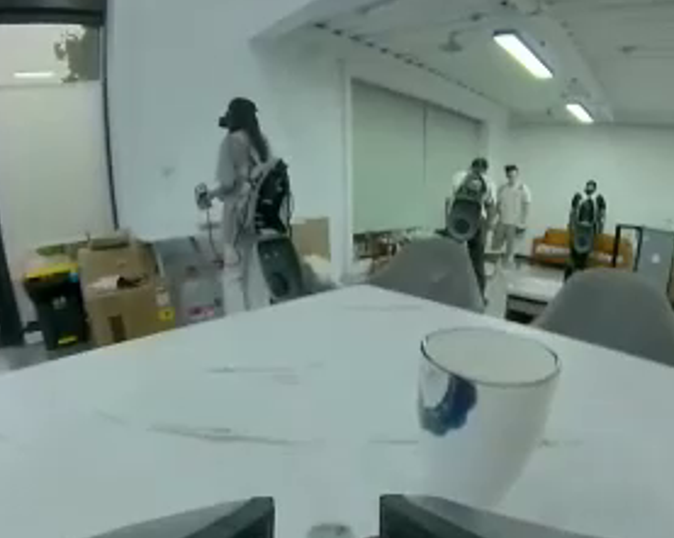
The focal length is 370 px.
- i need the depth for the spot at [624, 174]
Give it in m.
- 4.975 m
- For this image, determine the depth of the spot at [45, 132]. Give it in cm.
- 216.9 cm
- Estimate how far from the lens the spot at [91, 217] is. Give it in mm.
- 2482 mm
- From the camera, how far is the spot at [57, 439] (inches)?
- 9.2 in
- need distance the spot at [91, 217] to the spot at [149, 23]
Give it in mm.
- 1529 mm
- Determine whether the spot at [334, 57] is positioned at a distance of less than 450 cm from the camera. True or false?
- true
